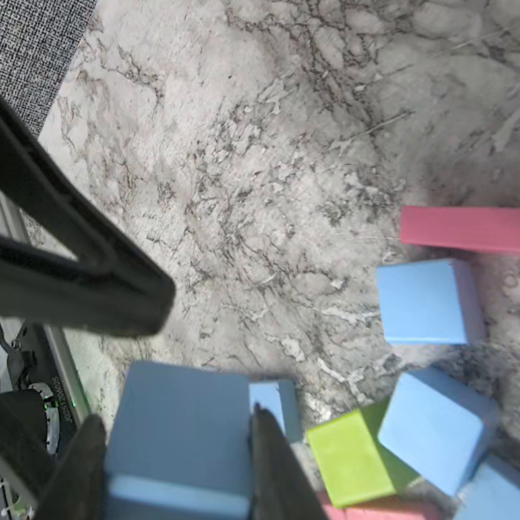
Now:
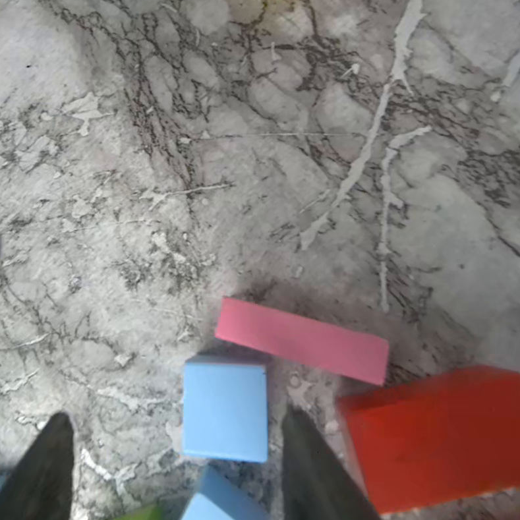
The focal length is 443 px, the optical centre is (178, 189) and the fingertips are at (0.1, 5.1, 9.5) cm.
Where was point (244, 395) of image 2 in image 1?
[436, 286]
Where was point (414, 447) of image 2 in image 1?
out of view
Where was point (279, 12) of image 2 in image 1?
out of view
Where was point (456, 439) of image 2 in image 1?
out of view
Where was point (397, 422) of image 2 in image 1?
out of view
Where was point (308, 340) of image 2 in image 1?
[496, 228]
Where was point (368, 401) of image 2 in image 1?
out of view
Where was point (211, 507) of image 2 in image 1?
[420, 385]
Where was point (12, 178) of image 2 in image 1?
[232, 163]
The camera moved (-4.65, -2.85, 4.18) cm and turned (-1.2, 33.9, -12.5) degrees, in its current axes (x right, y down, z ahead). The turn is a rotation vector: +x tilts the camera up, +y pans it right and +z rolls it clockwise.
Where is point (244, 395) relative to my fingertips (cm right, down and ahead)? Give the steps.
Match in image 1: (436, 286)
Lens distortion: small
Without the rotation = (436, 286) rotated by (1.2, -33.9, 12.5) degrees = (129, 285)
Shift in x = 129 - 244 = -115 px
Pixels from centre = 129 - 178 = -49 px
Depth = (focal length * move right - pixels from centre * move ahead) / shift = (443 * (-4.65) - (-49) * 4.18) / (-115) = (-2059.95 - (-204.82)) / (-115) = -1855.13 / (-115) = 16.1 cm
Right of the camera ≈ 2.4 cm
Down from the camera ≈ 7.1 cm
Offset = (right, down, depth) - fingertips = (2.4, 7.1, 16.1) - (0.1, 5.1, 9.5) = (2.3, 2.0, 6.6) cm
If I closed now, would that point be between the fingertips? no
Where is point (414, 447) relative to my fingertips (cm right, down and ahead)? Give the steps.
Match in image 1: out of view, so can't triangulate
Depth ≈ 14.8 cm
Right of the camera ≈ 7.9 cm
Down from the camera ≈ 8.1 cm
Offset = (right, down, depth) - fingertips = (7.9, 8.1, 14.8) - (0.1, 5.1, 9.5) = (7.8, 3.0, 5.3) cm
If I closed now, would that point be between the fingertips? no
